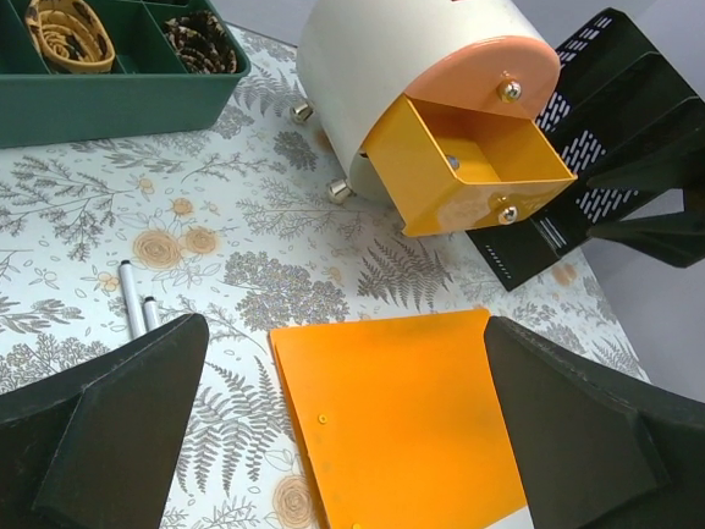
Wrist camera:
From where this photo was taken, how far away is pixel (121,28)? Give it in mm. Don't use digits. Four hundred seventy-one millimetres
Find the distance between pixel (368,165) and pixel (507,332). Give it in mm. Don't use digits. Three hundred eighty-five millimetres
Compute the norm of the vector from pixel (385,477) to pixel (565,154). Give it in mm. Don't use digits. Six hundred thirty-five millimetres
